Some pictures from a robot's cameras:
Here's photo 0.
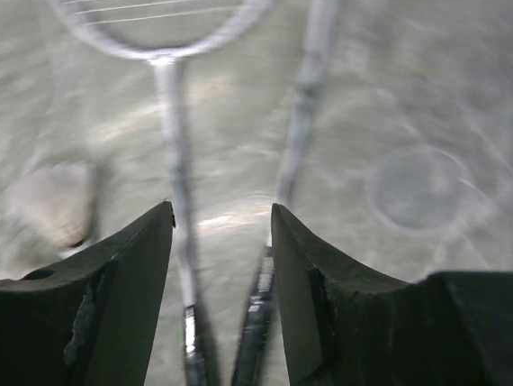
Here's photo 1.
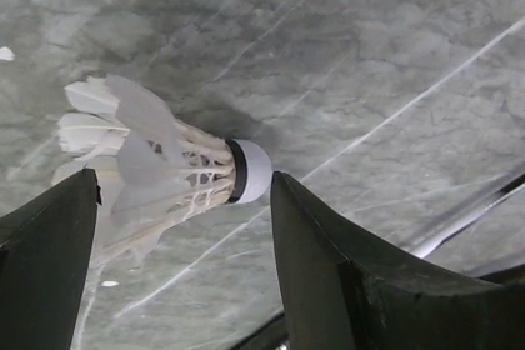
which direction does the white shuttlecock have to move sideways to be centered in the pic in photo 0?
Right

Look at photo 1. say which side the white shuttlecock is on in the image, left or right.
Left

